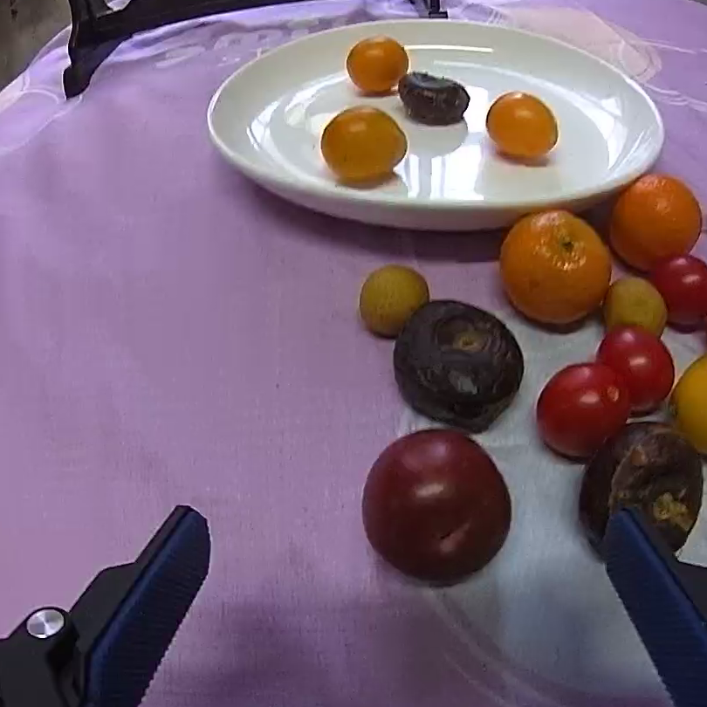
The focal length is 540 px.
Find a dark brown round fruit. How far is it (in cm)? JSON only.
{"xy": [435, 505], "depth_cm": 12.7}
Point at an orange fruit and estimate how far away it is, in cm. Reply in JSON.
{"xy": [556, 265], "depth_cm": 18.6}
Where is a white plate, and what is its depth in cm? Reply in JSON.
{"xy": [271, 112], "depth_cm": 29.5}
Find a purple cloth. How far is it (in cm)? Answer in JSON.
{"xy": [86, 332], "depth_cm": 20.3}
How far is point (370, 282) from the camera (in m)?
0.195
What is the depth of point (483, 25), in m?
0.339
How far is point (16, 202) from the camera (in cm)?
26.2
